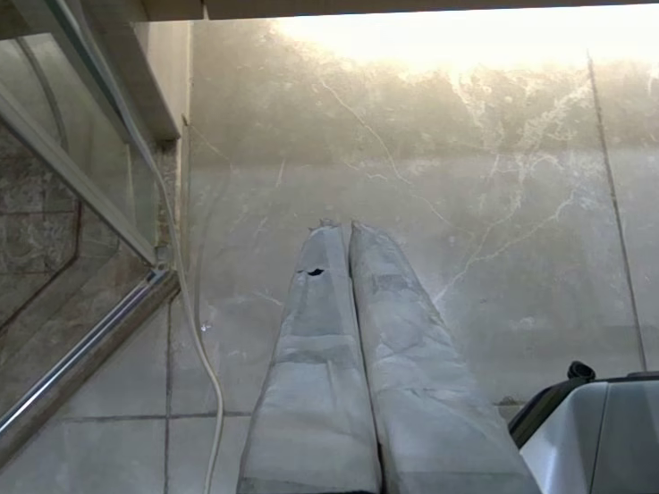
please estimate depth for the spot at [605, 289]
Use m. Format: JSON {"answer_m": 0.689}
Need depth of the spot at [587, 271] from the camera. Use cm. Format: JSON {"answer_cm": 69.4}
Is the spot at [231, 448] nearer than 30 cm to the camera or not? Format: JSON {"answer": false}
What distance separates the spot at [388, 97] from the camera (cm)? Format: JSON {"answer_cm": 73.4}
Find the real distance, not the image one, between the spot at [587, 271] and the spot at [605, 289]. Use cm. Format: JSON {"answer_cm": 2.9}
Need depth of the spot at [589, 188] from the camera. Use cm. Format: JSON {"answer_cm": 72.2}
